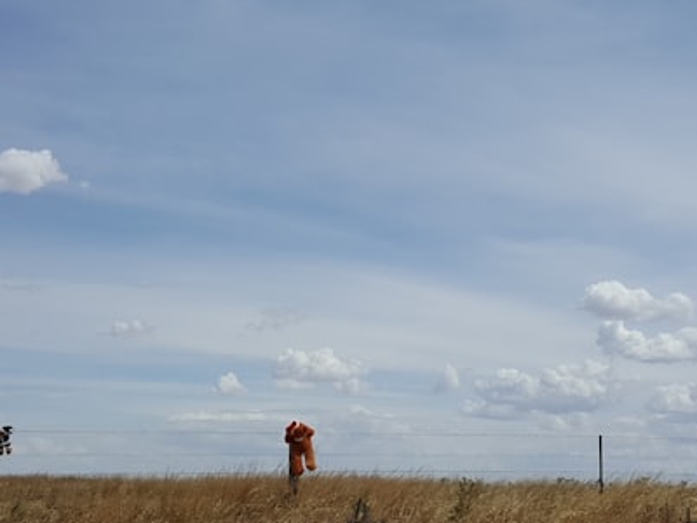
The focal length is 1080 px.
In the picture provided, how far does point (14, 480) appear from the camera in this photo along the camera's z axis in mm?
25586

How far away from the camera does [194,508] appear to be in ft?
41.2

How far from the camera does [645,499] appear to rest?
45.6 feet

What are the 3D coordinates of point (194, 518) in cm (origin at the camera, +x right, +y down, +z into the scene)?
(-165, 280, 1182)

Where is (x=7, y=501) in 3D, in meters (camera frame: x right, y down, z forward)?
(-5.09, 3.61, 16.58)

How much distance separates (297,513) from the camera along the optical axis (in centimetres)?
1215

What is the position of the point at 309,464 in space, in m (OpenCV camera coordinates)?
(-0.51, 2.78, 14.74)

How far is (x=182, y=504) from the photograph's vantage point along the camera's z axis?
12680mm

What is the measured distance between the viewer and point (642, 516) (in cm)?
1280

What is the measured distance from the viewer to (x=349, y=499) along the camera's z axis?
46.2ft

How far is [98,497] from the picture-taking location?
48.5ft

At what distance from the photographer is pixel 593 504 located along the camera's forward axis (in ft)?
44.1
